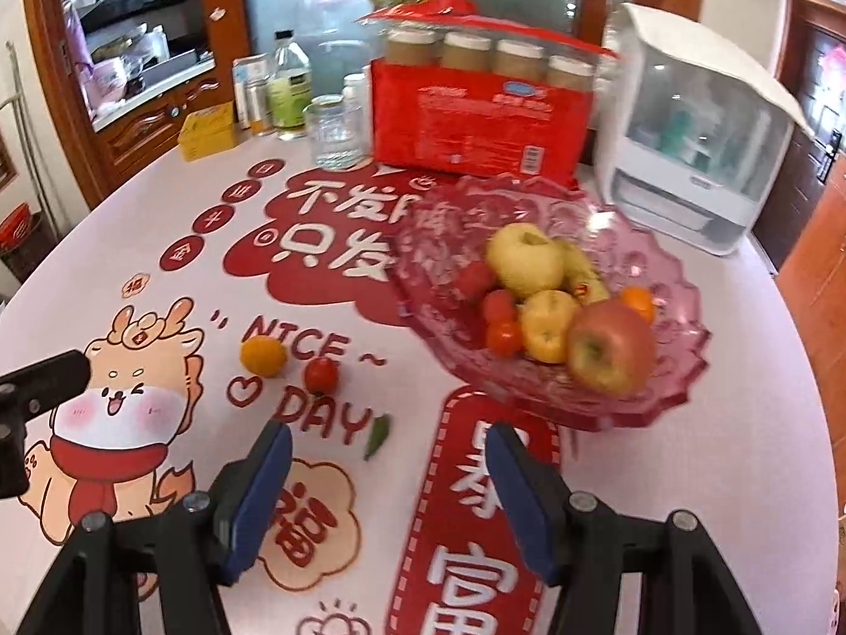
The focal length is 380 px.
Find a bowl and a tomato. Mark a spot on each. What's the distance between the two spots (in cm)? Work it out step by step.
Bowl: at (446, 231), depth ≈ 32.4 cm
Tomato: at (320, 375), depth ≈ 25.7 cm
Offset in the image plane ≈ 15.5 cm
Depth offset = 32.4 − 25.7 = 6.7 cm
Distance = √(offset in the image plane² + depth offset²) = √(15.5² + 6.7²) = 16.9 cm
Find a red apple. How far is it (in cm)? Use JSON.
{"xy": [610, 341], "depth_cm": 19.9}
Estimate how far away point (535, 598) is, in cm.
17.5
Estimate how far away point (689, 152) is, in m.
0.314
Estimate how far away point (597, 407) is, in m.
0.199
